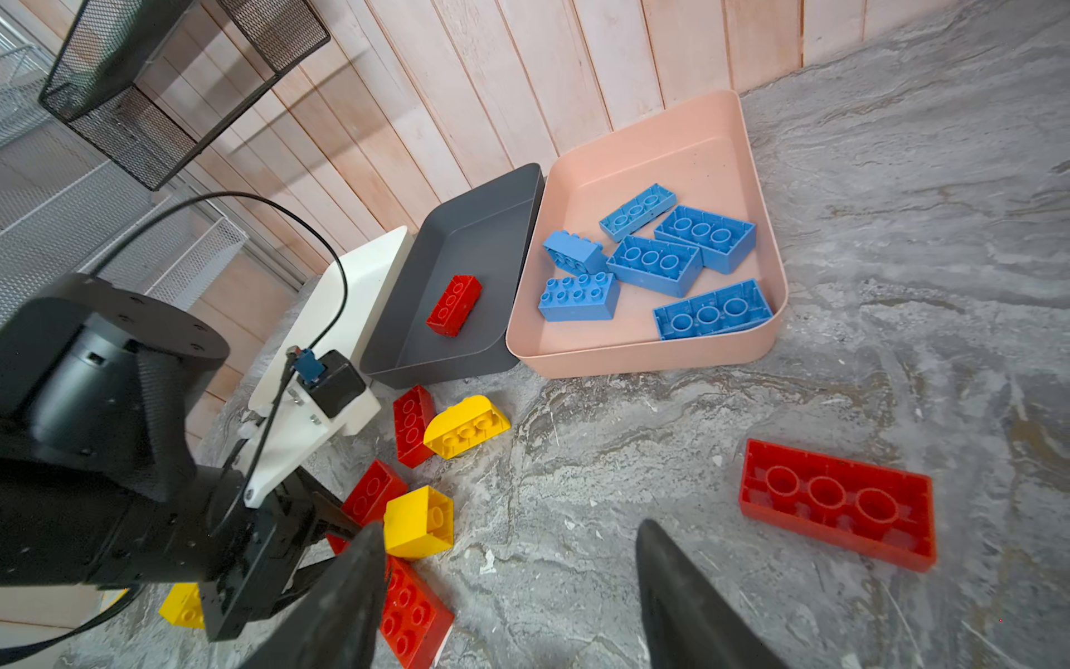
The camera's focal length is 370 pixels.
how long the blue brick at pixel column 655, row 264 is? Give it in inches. 2.7
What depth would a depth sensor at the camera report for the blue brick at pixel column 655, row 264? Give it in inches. 11.4
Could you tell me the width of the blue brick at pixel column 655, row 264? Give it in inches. 1.6
